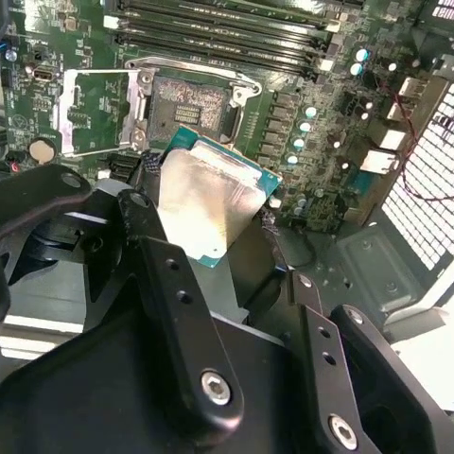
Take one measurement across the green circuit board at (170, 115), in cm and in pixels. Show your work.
Real size ≈ 29.1 cm
Edges: (7, 115), (378, 115)
Apparent size = 378 - 7 = 371 px
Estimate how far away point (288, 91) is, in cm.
28.2
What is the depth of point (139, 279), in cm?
8.5
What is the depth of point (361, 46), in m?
0.261
